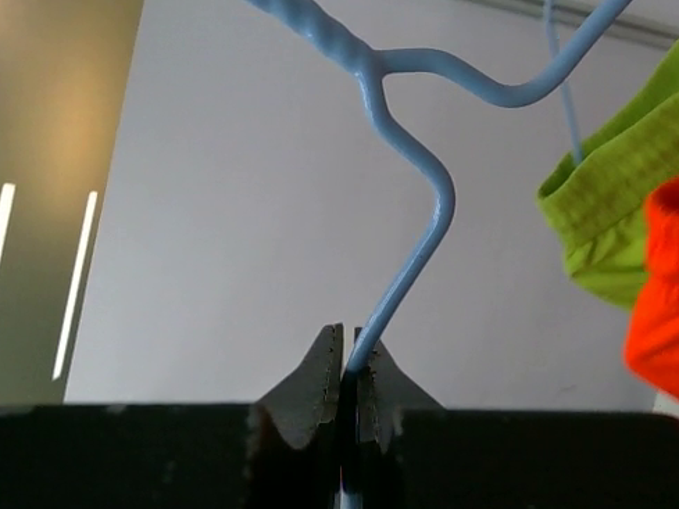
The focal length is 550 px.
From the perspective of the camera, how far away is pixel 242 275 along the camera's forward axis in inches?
32.21

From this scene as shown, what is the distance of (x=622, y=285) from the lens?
324 millimetres

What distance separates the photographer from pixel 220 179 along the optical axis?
2.607 feet

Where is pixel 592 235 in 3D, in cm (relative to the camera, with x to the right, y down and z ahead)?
(14.8, -1.2, 31.3)

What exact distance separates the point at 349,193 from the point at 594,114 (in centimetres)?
42.0

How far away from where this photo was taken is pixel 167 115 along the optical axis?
77.9cm

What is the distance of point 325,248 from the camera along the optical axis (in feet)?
2.692

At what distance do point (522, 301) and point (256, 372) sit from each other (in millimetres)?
446

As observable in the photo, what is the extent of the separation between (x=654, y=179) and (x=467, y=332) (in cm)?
63.0

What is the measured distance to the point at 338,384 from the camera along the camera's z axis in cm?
8.9

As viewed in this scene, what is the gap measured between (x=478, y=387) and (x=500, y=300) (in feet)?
0.495

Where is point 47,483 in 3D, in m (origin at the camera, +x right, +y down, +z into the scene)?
(-0.017, 0.013, 0.032)

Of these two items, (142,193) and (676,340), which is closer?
(676,340)

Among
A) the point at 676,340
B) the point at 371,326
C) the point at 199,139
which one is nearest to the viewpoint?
the point at 371,326

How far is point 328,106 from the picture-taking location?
79.2cm

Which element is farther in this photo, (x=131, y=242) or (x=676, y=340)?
(x=131, y=242)

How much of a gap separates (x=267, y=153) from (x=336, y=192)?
0.117 m

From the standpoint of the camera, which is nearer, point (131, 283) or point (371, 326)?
point (371, 326)

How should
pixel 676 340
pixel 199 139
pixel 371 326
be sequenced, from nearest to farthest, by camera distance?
pixel 371 326
pixel 676 340
pixel 199 139

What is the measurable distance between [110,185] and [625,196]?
2.310ft

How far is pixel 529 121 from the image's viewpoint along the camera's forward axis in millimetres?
846

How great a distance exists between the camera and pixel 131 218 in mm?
798

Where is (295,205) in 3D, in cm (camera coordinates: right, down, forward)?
(-6.7, -7.7, 80.8)
